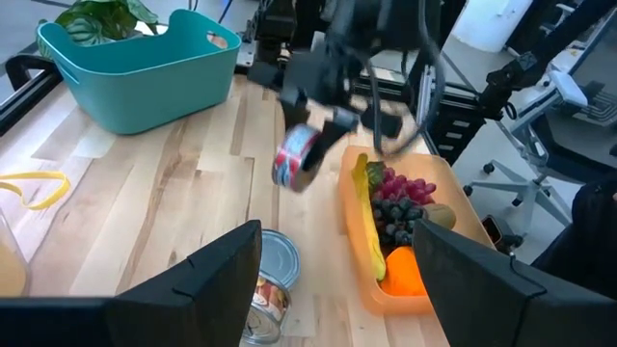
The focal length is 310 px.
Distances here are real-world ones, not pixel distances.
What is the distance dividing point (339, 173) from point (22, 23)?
2986 millimetres

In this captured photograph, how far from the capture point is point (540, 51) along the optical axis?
28.35 inches

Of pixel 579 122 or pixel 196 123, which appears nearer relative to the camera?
pixel 196 123

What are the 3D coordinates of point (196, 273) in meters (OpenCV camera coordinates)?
(-0.025, 0.021, 0.067)

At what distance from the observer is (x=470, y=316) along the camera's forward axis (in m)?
0.07

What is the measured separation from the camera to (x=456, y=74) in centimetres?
340.5

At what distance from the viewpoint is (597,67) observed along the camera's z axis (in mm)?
1657

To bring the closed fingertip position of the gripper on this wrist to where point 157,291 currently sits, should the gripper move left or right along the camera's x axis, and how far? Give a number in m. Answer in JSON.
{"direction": "left", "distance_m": 0.039}

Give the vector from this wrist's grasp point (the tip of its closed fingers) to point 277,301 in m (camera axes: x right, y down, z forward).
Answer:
(-0.042, 0.097, 0.180)

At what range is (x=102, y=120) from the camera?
0.48 m

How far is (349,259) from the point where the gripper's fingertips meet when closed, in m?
0.34

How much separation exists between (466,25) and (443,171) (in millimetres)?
4402

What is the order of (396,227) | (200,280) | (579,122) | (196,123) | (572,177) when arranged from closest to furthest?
(200,280), (396,227), (196,123), (572,177), (579,122)

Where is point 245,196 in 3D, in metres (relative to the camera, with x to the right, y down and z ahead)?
(-0.099, 0.029, 0.469)

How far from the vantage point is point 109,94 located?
0.43 metres

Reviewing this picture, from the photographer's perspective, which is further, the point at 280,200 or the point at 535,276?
the point at 280,200

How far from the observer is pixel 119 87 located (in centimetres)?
42.3

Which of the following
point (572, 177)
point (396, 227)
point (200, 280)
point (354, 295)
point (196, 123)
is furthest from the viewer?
point (572, 177)

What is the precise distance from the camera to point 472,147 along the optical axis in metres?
2.45

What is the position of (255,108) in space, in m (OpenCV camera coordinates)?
(-0.112, -0.139, 0.637)

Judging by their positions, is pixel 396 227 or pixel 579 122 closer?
pixel 396 227

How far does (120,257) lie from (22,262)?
8.7 cm

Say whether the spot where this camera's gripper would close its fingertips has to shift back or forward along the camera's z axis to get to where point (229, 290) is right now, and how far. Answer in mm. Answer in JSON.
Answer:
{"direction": "back", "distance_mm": 34}

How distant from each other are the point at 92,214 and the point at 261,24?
0.47 meters

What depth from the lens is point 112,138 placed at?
0.49 metres

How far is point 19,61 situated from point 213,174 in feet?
1.30

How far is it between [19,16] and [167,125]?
2.87 metres
